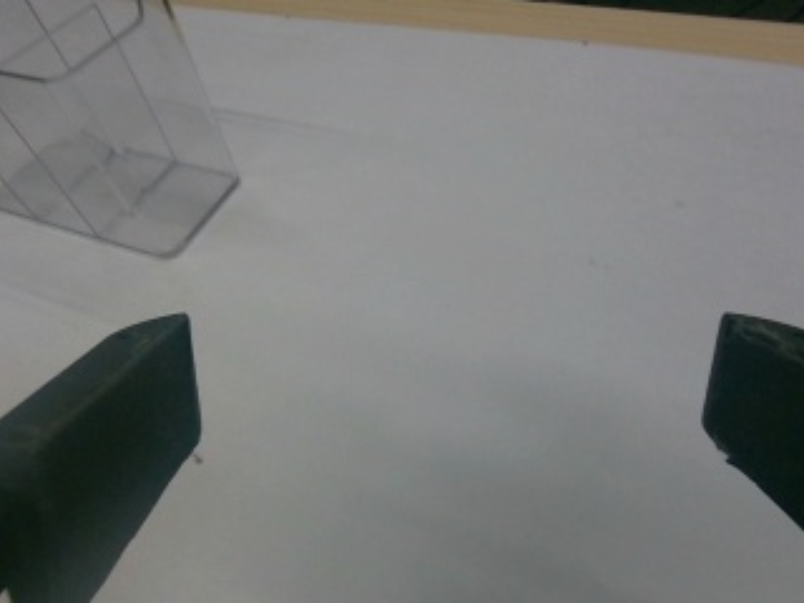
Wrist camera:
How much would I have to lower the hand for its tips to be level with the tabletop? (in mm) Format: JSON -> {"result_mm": 73}
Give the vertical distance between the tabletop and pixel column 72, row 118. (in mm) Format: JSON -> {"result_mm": 72}
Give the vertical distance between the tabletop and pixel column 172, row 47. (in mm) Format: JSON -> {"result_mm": 70}
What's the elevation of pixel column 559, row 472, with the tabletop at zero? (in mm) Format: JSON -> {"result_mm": 0}
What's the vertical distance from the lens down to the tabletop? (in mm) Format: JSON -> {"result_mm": 167}
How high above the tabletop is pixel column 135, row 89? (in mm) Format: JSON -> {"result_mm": 65}
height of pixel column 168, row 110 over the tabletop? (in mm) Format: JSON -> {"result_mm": 48}
